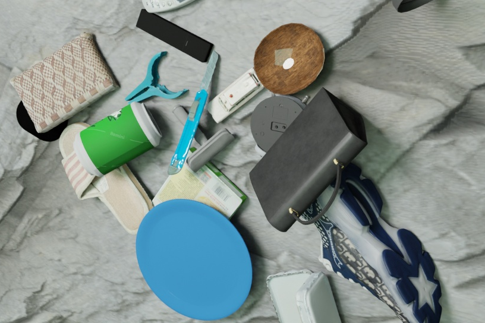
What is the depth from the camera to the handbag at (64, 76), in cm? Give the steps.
Edges: (25, 108), (103, 58)
Real size parallel to the image plane: about 17.6 cm
Size in the image = sqrt((103 - 25)^2 + (108 - 58)^2) = 93 px
Focal length: about 550 px
Distance from the camera = focal length * real size / size in the image = 550 * 17.6 / 93 = 104.1 cm
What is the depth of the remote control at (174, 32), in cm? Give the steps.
Edges: (138, 17), (210, 54)
Real size parallel to the image plane: about 14.0 cm
Size in the image = sqrt((210 - 138)^2 + (54 - 17)^2) = 81 px
Distance from the camera = focal length * real size / size in the image = 550 * 14.0 / 81 = 95.1 cm
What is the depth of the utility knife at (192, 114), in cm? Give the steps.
Edges: (217, 53), (171, 175)
Real size parallel to the image plane: about 21.4 cm
Size in the image = sqrt((217 - 171)^2 + (175 - 53)^2) = 130 px
Distance from the camera = focal length * real size / size in the image = 550 * 21.4 / 130 = 90.5 cm
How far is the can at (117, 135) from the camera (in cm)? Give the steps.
Edges: (78, 159), (153, 118)
Real size parallel to the image plane: about 15.0 cm
Size in the image = sqrt((153 - 78)^2 + (159 - 118)^2) = 85 px
Distance from the camera = focal length * real size / size in the image = 550 * 15.0 / 85 = 97.1 cm
